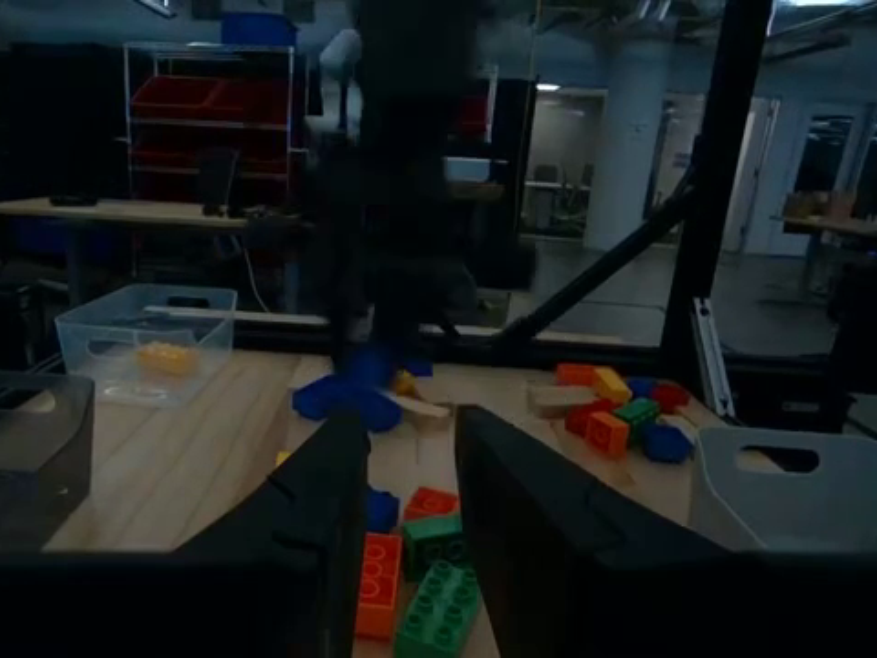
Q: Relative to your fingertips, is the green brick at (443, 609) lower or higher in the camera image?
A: lower
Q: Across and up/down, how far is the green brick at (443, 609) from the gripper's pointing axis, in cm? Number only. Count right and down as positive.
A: [3.2, 19.4]
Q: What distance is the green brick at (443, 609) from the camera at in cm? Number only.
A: 32.0
